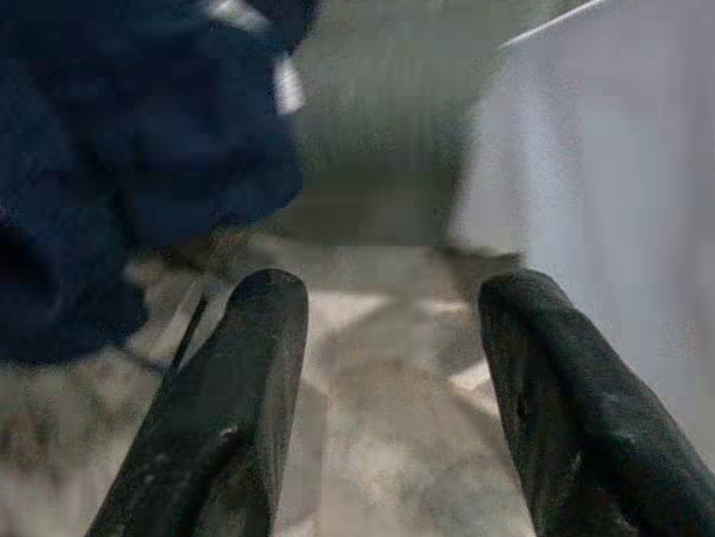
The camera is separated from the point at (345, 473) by 74.6 centimetres.
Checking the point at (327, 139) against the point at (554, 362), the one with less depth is the point at (554, 362).
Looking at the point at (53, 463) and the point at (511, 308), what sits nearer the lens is the point at (511, 308).
